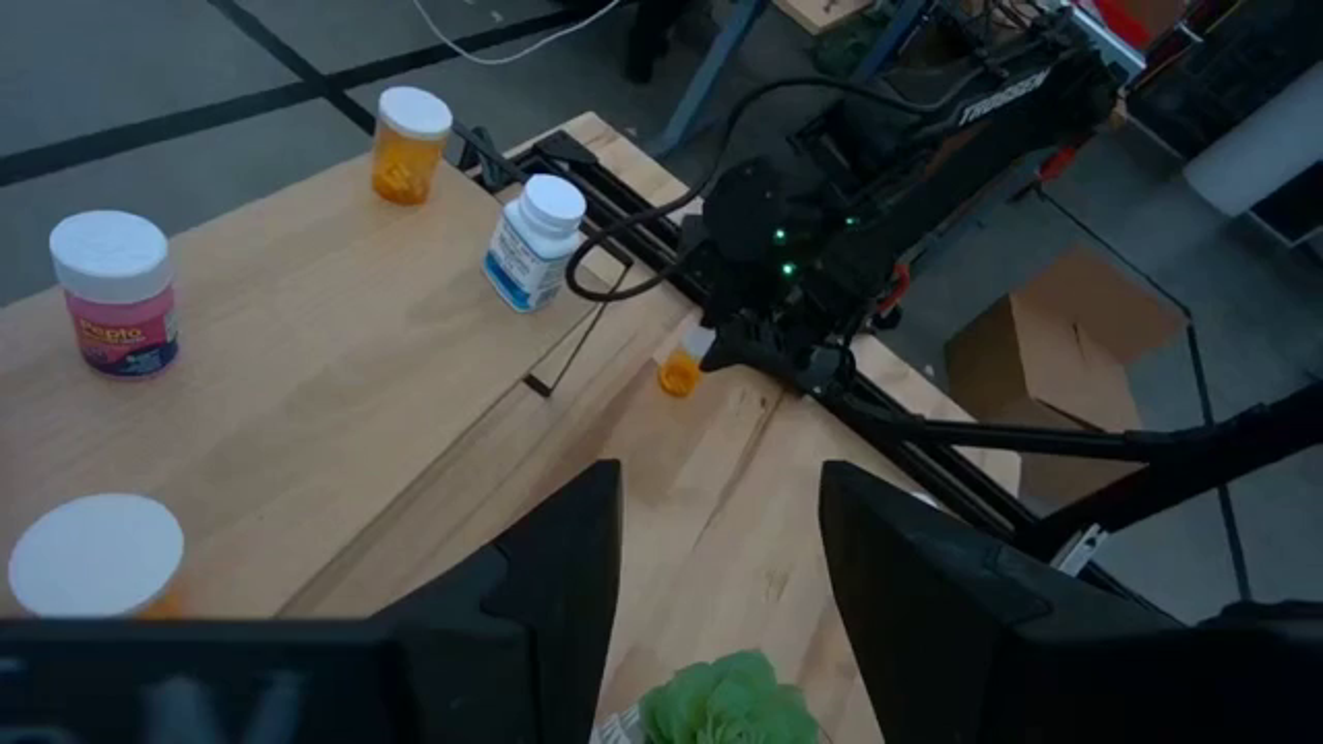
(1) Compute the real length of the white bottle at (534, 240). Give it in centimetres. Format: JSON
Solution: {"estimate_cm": 9.1}
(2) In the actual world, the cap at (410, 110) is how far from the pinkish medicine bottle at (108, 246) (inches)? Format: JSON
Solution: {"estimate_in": 8.0}
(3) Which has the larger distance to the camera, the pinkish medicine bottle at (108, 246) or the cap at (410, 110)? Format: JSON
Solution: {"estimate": "cap"}
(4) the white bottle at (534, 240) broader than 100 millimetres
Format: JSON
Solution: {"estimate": false}
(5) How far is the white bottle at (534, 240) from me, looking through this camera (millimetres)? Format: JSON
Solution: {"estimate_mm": 413}
